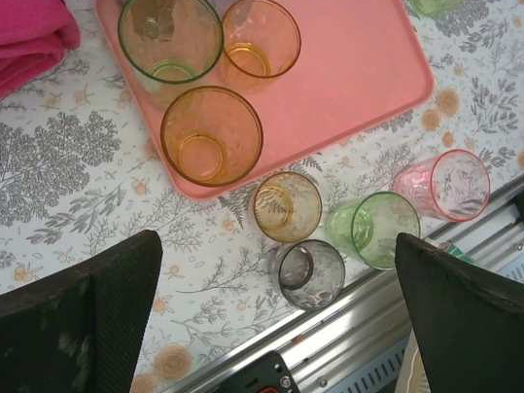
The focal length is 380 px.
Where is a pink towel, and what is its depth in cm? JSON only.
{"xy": [20, 25], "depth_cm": 34.1}
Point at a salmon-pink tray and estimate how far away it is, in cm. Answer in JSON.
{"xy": [360, 73], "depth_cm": 50.6}
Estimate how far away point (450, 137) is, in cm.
54.2
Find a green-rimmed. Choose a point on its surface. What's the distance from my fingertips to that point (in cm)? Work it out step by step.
Where the fingertips would meet: at (276, 239), depth ≈ 14.9 cm
Green-rimmed: at (365, 227), depth ≈ 48.4 cm
Forward = object depth - fingertip depth = 48.4 - 14.9 = 33.5 cm
Right of the fingertips ≈ 11.5 cm
Down from the fingertips ≈ 2.7 cm
Distance = √(forward² + right² + down²) = √(33.5² + 11.5² + 2.7²) = 35.5 cm
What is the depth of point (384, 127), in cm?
51.4
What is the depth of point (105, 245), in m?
0.412
